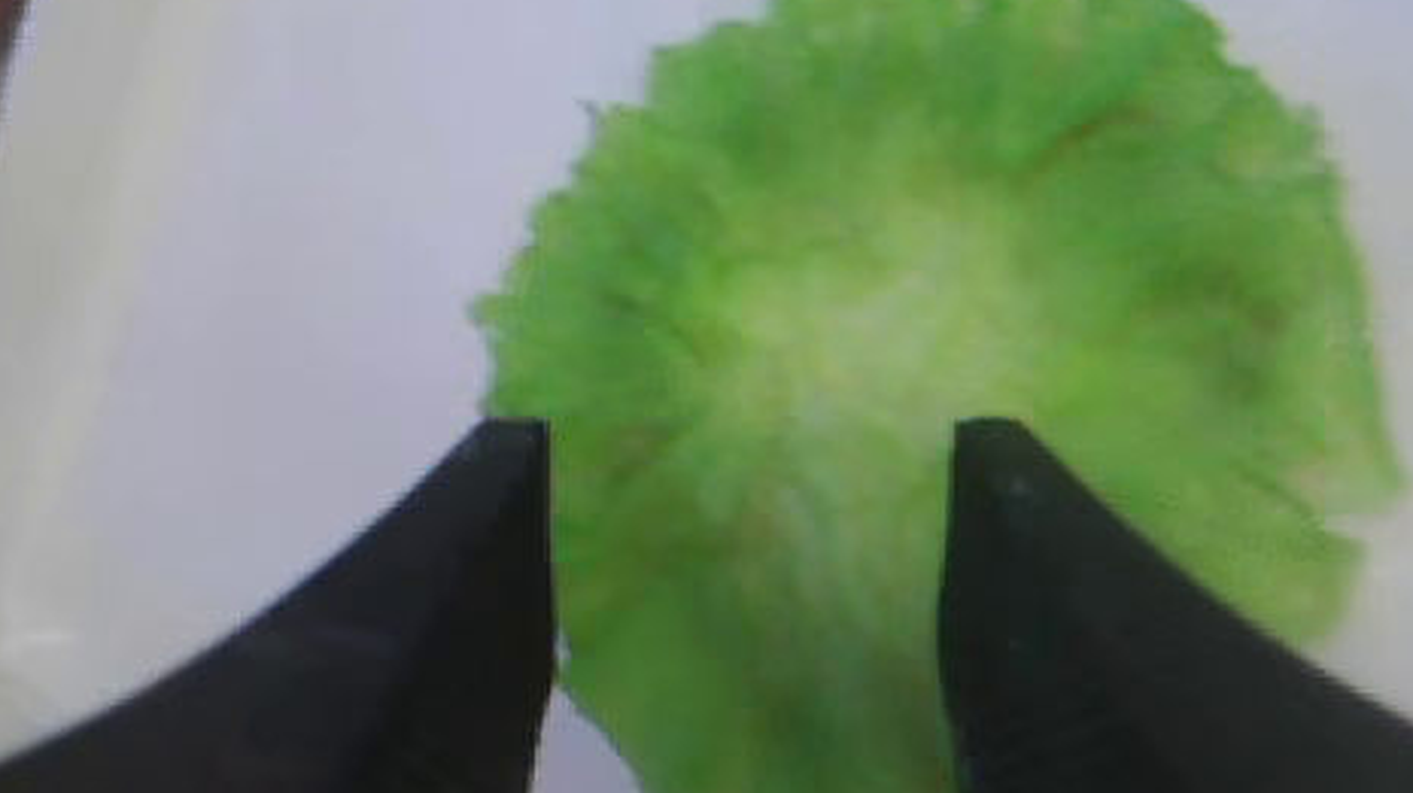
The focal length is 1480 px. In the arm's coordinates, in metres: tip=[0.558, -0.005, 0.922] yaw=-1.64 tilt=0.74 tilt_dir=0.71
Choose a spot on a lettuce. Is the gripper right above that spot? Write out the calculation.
Lettuce: pixel (979, 180)
Going straight down, the gripper lands at: (1086, 487)
Offset right in the picture ≈ -0.006 m
Offset up in the picture ≈ 0.038 m
Picture right, in the arm's axes = (cos(yaw), sin(yaw)) = (cos(-1.64), sin(-1.64)) = (-0.069, -0.998)
Picture up, in the arm's axes = (-sin(yaw), cos(yaw)) = (0.998, -0.069)
Move = offset right * picture right + offset up * picture up = -0.006 * (-0.069, -0.998) + 0.038 * (0.998, -0.069) = (0.038, 0.003) m
Goal = tip + move = (0.558, -0.005) + (0.038, 0.003) = (0.596, -0.002) m
Length of the move = sqrt(0.038^2 + 0.003^2) = 0.038 m
Lined up (within 0.02 m)? 0.038 >= 0.02, so no
